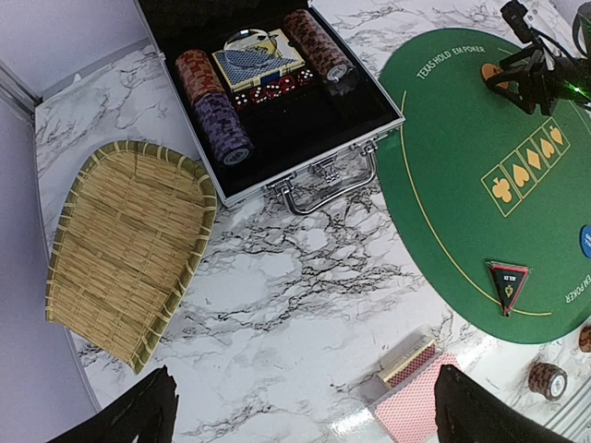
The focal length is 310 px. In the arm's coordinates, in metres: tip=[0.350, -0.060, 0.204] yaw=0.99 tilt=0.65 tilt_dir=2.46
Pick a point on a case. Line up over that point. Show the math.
Case: pixel (310, 134)
Where the gripper would land: (289, 327)
Offset right in the picture ≈ 0.024 m
Offset up in the picture ≈ 0.194 m
Picture right, in the arm's axes = (cos(yaw), sin(yaw)) = (cos(0.99), sin(0.99)) = (0.549, 0.836)
Picture up, in the arm's axes = (-sin(yaw), cos(yaw)) = (-0.836, 0.549)
Move = offset right × picture right + offset up × picture up = 0.024 × (0.549, 0.836) + 0.194 × (-0.836, 0.549) = (-0.149, 0.127) m
Target = tip + move = (0.350, -0.060) + (-0.149, 0.127) = (0.201, 0.067) m
Distance to move = √((-0.149)² + 0.127²) = 0.196 m
Lined up before the move (within 0.02 m)? 0.196 ≥ 0.02, so no
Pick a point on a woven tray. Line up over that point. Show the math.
Woven tray: pixel (138, 212)
Where the gripper would land: (289, 327)
Offset right in the picture ≈ -0.156 m
Offset up in the picture ≈ 0.112 m
Picture right, in the arm's axes = (cos(yaw), sin(yaw)) = (cos(0.99), sin(0.99)) = (0.549, 0.836)
Picture up, in the arm's axes = (-sin(yaw), cos(yaw)) = (-0.836, 0.549)
Move = offset right × picture right + offset up × picture up = -0.156 × (0.549, 0.836) + 0.112 × (-0.836, 0.549) = (-0.179, -0.069) m
Target = tip + move = (0.350, -0.060) + (-0.179, -0.069) = (0.171, -0.129) m
Distance to move = √((-0.179)² + (-0.069)²) = 0.192 m
Lined up before the move (within 0.02 m)? 0.192 ≥ 0.02, so no
